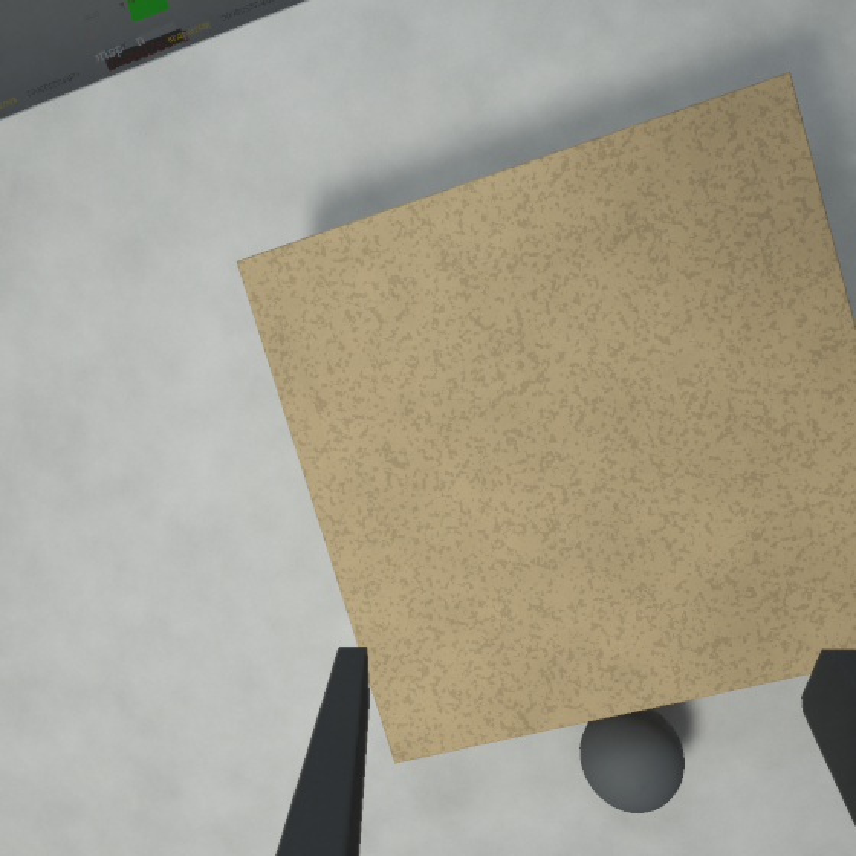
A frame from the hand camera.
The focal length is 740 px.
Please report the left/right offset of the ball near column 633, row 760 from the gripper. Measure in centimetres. 8.0cm right
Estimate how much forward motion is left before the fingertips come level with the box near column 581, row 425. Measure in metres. 0.194m
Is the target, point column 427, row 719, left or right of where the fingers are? left
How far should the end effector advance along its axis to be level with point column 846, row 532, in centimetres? 16.0cm
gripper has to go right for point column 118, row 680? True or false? false
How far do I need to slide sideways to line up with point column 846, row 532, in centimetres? 15.4cm right
